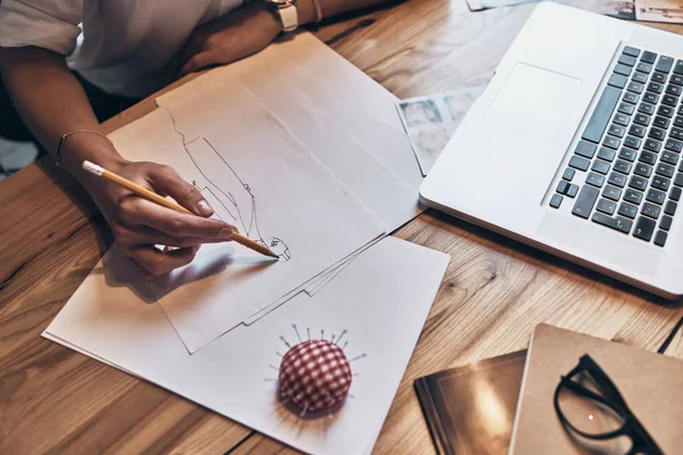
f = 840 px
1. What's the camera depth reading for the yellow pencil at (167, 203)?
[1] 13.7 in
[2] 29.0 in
[2] 29.0 in
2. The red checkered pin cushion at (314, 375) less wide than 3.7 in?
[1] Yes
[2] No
[1] Yes
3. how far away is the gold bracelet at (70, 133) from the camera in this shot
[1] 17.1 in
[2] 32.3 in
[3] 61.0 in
[2] 32.3 in
